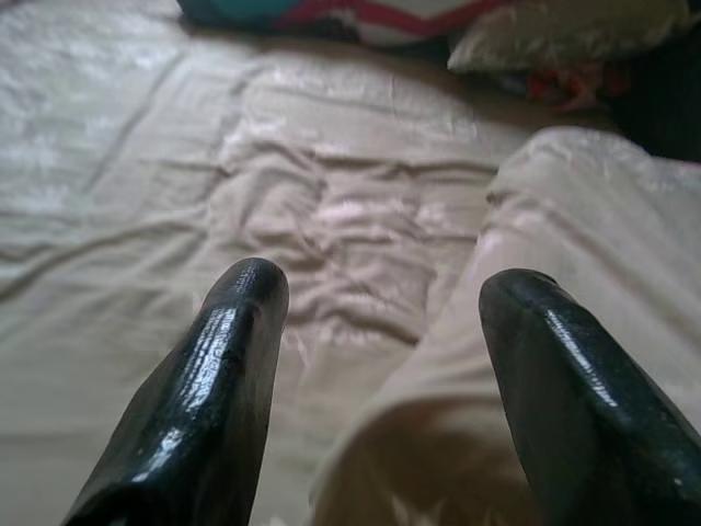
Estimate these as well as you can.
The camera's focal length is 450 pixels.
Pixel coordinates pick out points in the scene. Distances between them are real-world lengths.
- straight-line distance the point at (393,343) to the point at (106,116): 53.4 centimetres
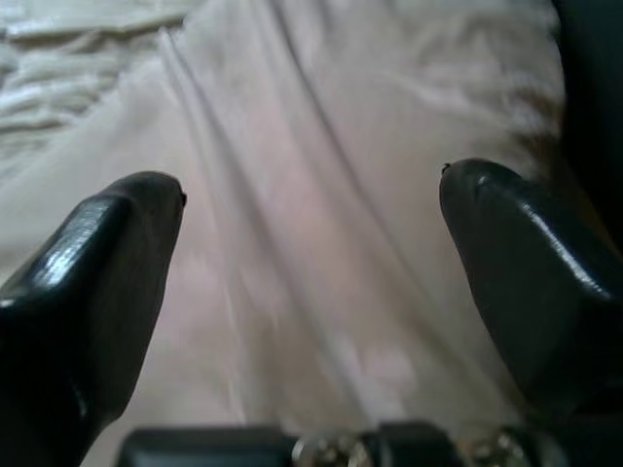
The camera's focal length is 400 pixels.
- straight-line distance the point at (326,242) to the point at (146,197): 12.3 centimetres
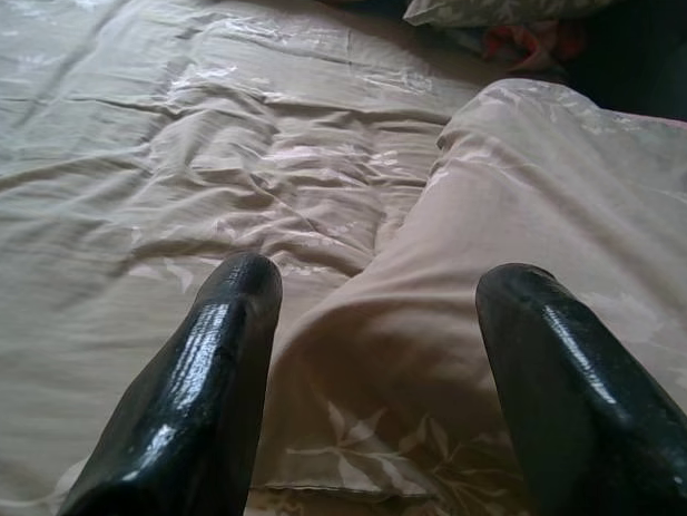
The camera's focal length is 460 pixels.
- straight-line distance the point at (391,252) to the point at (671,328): 20.9 centimetres
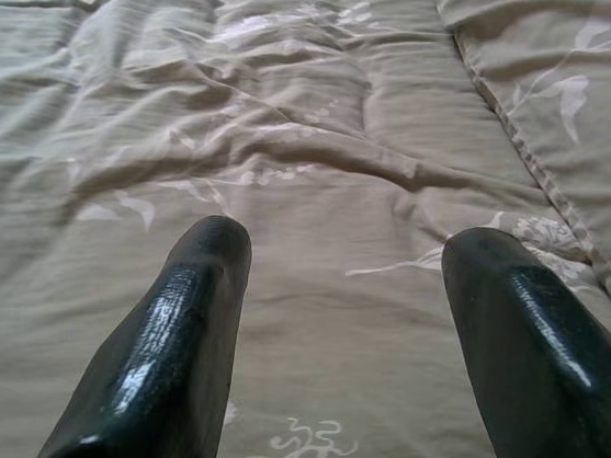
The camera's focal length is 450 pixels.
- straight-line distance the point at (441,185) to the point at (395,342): 14.2 centimetres
